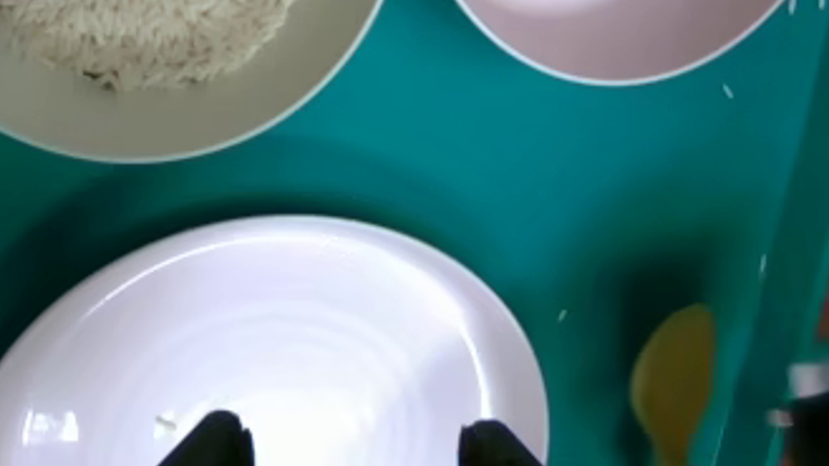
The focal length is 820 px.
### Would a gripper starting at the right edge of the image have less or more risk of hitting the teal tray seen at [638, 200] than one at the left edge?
more

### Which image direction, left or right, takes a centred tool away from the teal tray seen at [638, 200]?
left

